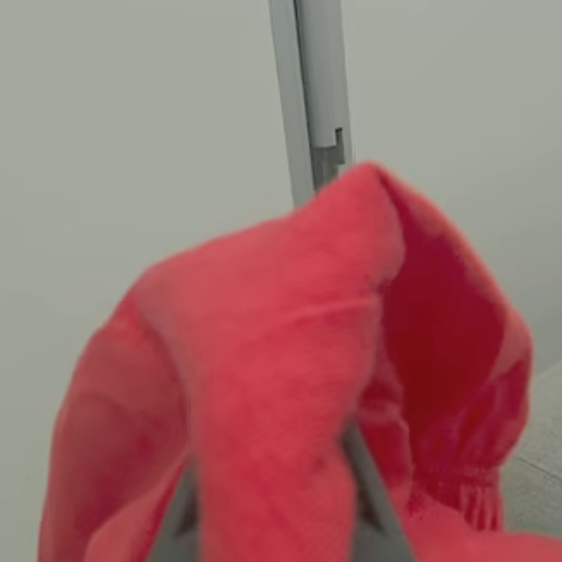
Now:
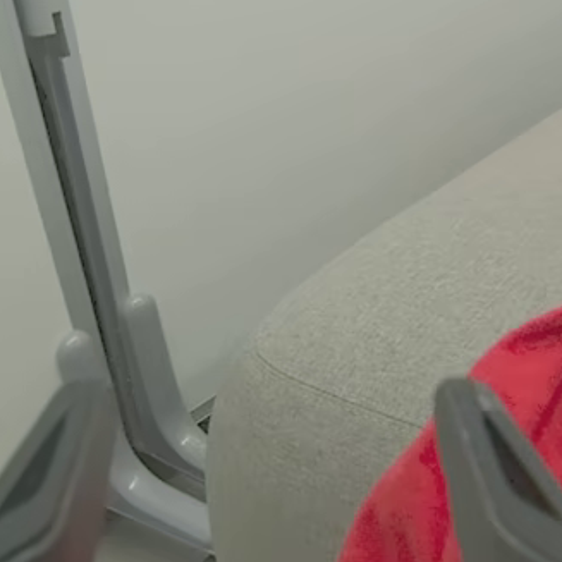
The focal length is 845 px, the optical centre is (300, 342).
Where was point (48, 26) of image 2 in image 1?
[331, 139]
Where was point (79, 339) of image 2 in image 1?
hidden
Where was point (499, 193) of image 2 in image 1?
out of view
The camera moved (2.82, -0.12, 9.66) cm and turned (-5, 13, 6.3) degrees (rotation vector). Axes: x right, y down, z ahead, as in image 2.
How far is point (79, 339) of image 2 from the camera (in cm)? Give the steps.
In image 1: hidden, so can't triangulate
Estimated depth ≈ 74.7 cm
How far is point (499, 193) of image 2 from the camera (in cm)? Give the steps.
In image 1: out of view, so can't triangulate
Estimated depth ≈ 60.2 cm
